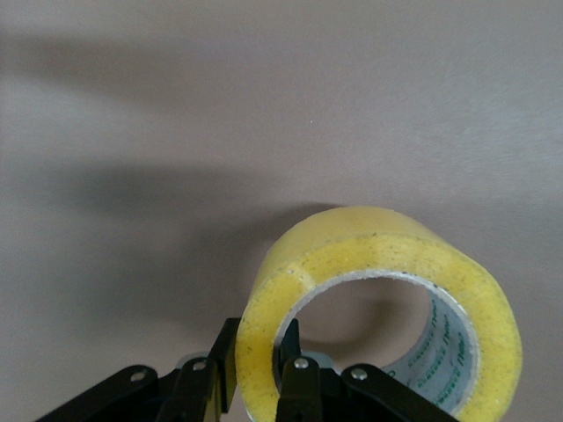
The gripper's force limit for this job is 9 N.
How far is the spot at (420, 170) from me, looking through this camera? Measure in inches.
Depth: 7.7 in.
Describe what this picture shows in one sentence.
A black gripper has its jaws around the side of a roll of yellowish tape, with a plain greyish surface behind it.
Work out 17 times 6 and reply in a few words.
It is 102.
Tell me which of the spot at (390, 387) and the spot at (497, 269) sits nearer to the lens.
Looks like the spot at (390, 387).
quick check: the spot at (281, 254) or the spot at (479, 259) closer to cam?
The spot at (281, 254) is nearer the lens.
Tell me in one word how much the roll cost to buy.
Unknown
depth check: the tape at pixel (378, 254) beyond the spot at (476, 123)? Write 1 for yes and 0 for no.
0
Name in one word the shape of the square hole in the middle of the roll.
Round
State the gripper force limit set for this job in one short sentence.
The gripper force limit is 9 N.
